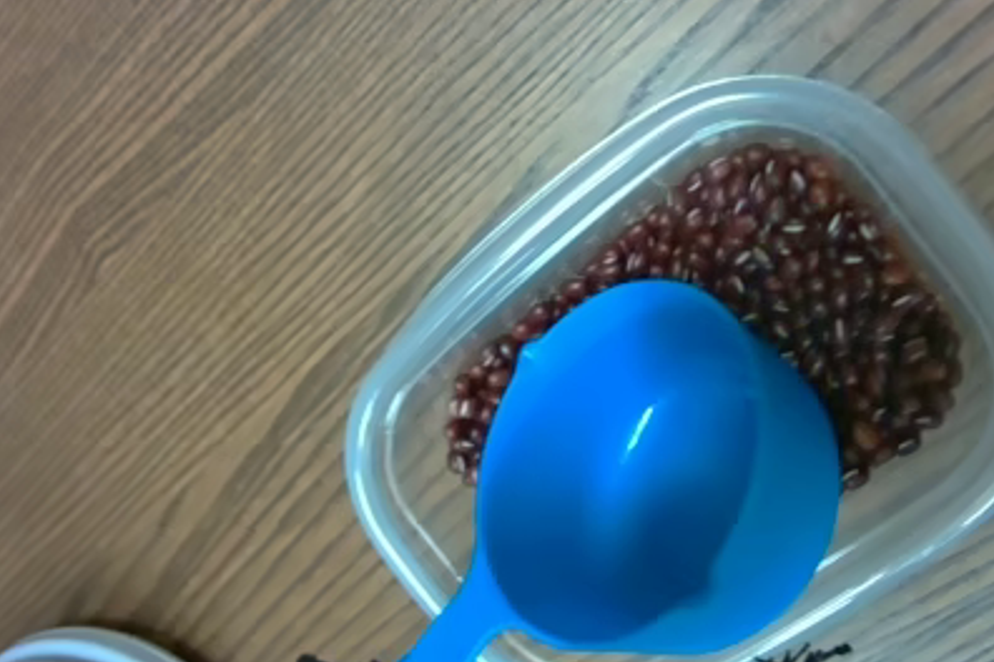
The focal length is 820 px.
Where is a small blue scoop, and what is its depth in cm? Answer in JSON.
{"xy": [658, 477], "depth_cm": 22.4}
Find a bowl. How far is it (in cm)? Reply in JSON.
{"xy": [937, 490], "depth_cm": 18.2}
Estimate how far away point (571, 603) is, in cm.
19.1
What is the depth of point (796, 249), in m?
0.201
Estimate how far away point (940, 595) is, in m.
0.256
